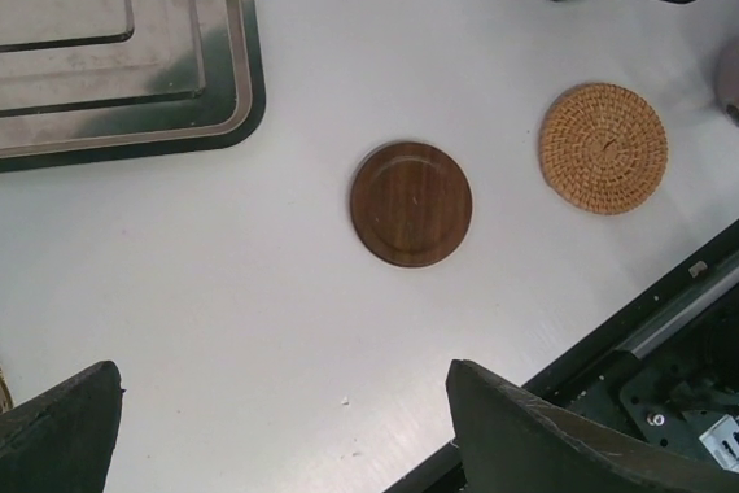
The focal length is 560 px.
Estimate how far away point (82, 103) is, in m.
0.382
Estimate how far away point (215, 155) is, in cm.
39.1
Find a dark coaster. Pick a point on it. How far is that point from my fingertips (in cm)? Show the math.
Where the fingertips would meet: at (284, 373), depth ≈ 14.9 cm
Dark coaster: at (411, 191), depth ≈ 40.0 cm
Forward = object depth - fingertip depth = 40.0 - 14.9 = 25.1 cm
Right of the fingertips ≈ 8.8 cm
Down from the fingertips ≈ -10.1 cm
Straight-line distance = √(forward² + right² + down²) = √(25.1² + 8.8² + (-10.1)²) = 28.5 cm
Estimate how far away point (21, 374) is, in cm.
37.9
